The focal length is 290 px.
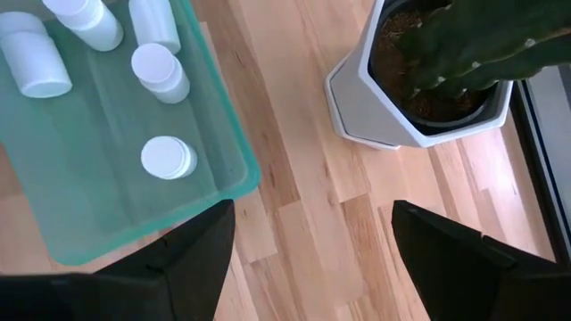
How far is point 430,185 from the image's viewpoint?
14.74 inches

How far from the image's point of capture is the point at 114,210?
30.6cm

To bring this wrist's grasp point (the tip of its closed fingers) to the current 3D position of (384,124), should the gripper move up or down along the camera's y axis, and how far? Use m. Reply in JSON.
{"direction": "up", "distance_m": 0.049}

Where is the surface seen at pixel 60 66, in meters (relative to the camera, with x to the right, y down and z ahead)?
(-0.224, -0.092, 0.278)

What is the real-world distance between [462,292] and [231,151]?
0.286 meters

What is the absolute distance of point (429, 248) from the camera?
0.083 metres

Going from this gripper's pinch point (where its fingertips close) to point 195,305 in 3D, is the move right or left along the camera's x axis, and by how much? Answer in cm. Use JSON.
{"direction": "left", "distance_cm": 3.5}

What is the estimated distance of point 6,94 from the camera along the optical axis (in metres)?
0.291

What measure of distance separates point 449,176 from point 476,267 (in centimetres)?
35.5

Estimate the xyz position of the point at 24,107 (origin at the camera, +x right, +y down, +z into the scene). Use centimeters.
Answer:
(-27.3, -5.5, 29.4)

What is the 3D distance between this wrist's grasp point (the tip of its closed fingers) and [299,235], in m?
0.242

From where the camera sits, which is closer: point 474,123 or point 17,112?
point 474,123

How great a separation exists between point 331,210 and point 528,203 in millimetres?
288

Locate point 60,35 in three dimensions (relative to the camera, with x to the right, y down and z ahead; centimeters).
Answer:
(-24.3, -13.2, 30.2)

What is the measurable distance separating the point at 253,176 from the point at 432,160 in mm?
231

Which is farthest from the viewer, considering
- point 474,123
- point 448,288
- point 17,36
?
point 17,36

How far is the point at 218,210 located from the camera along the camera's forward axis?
9.4cm

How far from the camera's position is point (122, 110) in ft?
1.021

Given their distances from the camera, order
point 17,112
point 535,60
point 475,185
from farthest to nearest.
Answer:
1. point 475,185
2. point 17,112
3. point 535,60

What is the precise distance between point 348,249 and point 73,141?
12.92 inches

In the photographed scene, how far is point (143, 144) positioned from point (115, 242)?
10.9cm

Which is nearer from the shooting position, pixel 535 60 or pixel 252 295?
pixel 535 60

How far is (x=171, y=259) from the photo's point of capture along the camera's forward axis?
63 millimetres

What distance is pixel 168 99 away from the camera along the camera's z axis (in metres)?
0.301

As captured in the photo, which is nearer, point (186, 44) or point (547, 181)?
point (186, 44)

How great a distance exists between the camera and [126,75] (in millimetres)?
313

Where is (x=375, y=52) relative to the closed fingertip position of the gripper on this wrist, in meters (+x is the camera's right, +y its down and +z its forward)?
(0.056, -0.105, 0.122)
